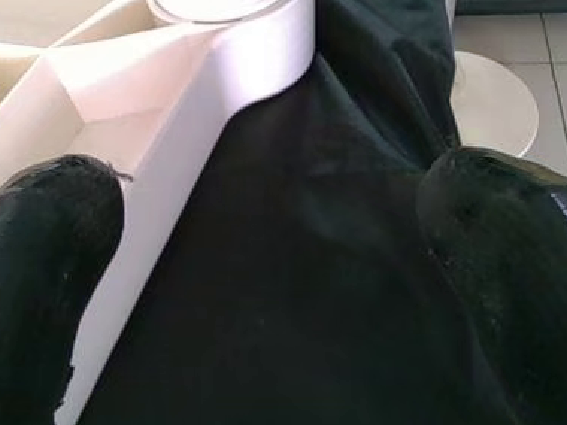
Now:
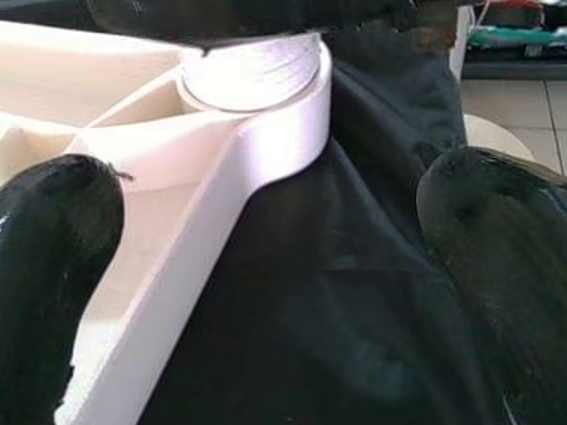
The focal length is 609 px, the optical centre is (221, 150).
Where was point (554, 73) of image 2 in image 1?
[551, 6]
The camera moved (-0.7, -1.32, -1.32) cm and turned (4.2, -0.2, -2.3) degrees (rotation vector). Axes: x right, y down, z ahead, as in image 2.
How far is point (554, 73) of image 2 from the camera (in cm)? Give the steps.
Match in image 1: (551, 6)
Lens distortion: small
Corrected for the turn = (551, 6) rotated by (-4.2, 0.2, 2.3) degrees = (554, 65)
Disparity in y = 65 - 73 = -8 px, too small to triangulate
Depth ≈ 98.5 cm
